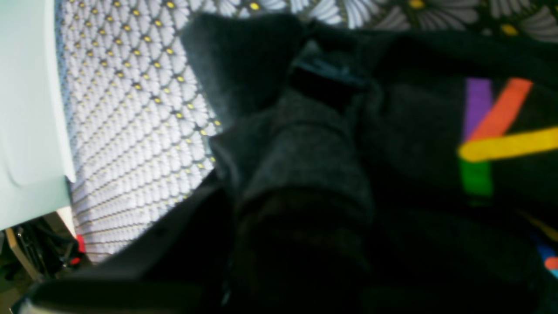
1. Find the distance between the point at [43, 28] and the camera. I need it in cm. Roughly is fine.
About 44 centimeters.
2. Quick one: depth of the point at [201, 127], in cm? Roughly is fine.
About 24 centimeters.
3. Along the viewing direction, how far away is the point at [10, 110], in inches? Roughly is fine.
About 19 inches.
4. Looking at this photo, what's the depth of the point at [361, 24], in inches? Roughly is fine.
About 5 inches.
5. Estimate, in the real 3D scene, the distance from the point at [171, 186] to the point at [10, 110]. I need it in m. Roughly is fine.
About 0.50 meters.
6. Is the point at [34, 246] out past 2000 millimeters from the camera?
No.
